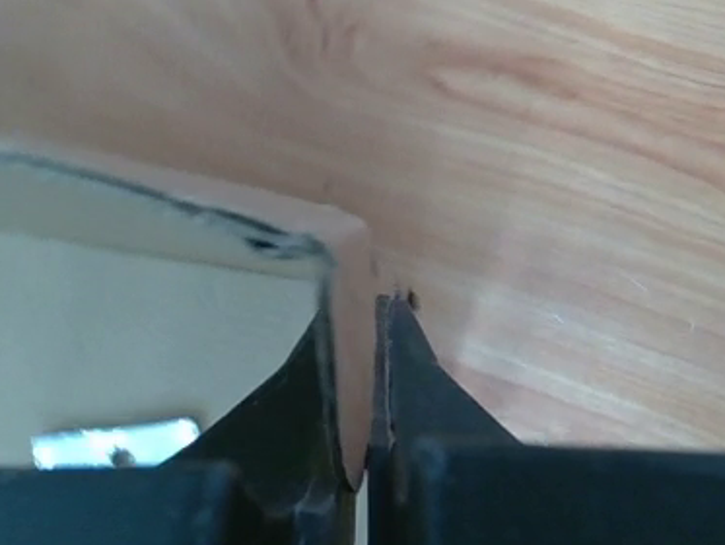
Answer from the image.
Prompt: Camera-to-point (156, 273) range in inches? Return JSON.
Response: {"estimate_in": 10.2}

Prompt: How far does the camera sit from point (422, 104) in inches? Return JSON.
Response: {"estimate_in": 10.3}

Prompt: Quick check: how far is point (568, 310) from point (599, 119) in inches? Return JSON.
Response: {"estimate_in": 2.4}

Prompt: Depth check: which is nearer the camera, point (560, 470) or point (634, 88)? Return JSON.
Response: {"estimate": "point (560, 470)"}

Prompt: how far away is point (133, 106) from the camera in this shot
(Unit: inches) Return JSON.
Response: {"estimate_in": 10.5}

